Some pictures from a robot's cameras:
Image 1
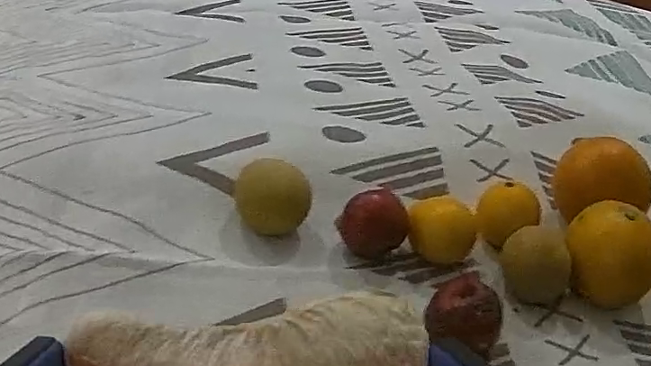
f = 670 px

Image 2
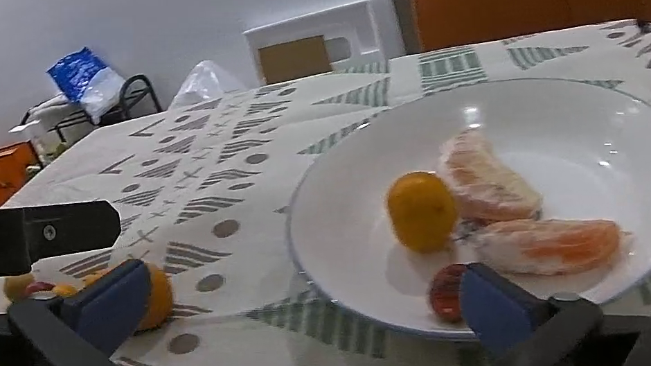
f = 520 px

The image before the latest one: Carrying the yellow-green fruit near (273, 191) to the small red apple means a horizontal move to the right in the frame.
